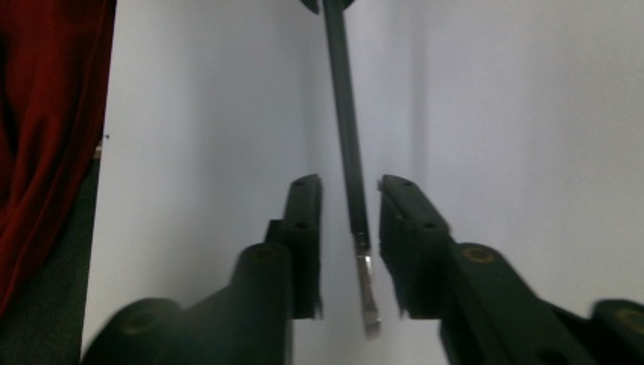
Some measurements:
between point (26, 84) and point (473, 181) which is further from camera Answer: point (26, 84)
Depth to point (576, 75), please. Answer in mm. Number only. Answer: 139
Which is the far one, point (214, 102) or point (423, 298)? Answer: point (214, 102)
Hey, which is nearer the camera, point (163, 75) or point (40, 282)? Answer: point (163, 75)
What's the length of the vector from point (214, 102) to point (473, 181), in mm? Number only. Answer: 121
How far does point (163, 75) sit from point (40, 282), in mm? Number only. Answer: 170
